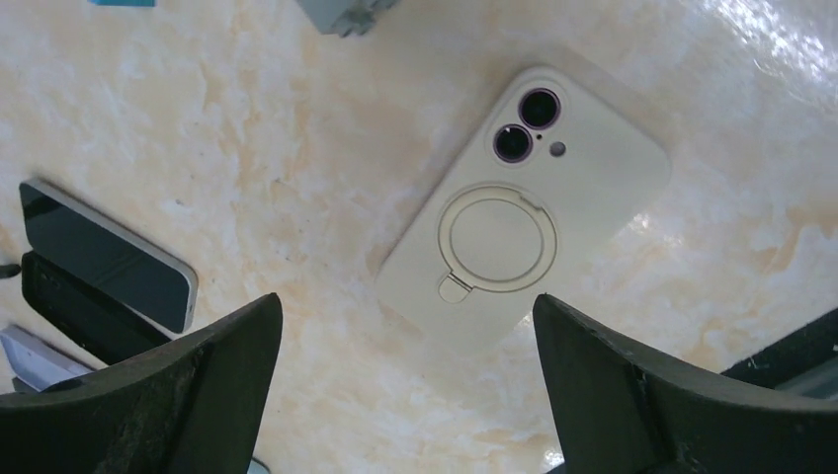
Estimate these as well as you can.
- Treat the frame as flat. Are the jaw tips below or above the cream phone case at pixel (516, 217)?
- In the frame, the jaw tips are below the cream phone case at pixel (516, 217).
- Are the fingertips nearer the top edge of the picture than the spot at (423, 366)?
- Yes.
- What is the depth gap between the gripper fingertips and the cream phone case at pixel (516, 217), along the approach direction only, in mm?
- About 55 millimetres.
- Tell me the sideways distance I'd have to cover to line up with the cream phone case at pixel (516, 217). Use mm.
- It's 49 millimetres right.
